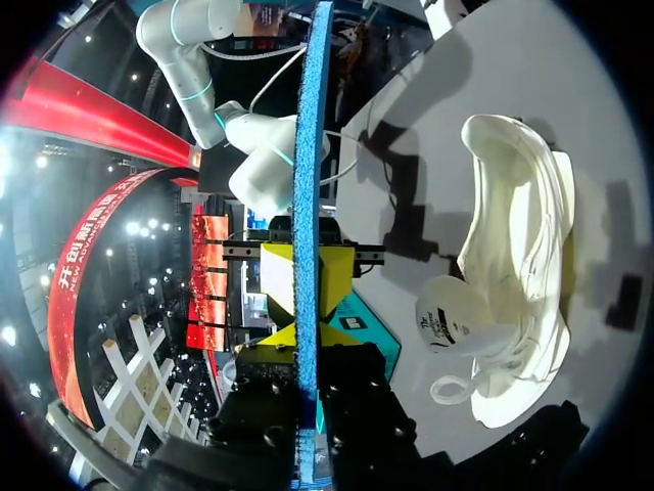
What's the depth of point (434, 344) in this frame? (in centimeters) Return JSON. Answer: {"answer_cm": 9.7}
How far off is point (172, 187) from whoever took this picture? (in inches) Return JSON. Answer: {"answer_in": 198.3}
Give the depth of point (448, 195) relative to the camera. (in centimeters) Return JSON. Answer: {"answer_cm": 28.4}
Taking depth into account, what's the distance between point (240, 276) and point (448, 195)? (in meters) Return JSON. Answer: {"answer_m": 6.589}
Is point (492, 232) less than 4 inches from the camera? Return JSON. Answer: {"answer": false}
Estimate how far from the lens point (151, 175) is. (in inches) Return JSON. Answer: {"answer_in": 152.0}
